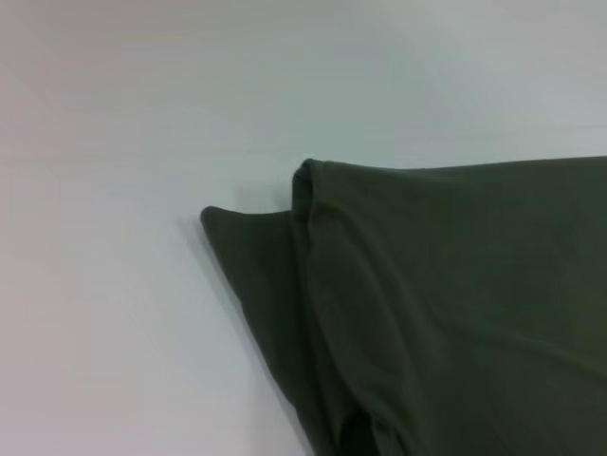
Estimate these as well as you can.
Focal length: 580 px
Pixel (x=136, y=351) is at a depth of 260 mm.
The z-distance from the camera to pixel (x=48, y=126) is 373 mm.
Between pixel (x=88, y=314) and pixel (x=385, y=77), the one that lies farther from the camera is pixel (x=385, y=77).
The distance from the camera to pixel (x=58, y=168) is 344 mm.
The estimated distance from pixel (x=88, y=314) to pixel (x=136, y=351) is 31 mm.
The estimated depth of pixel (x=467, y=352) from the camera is 286 mm.
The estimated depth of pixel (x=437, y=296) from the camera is 312 mm.
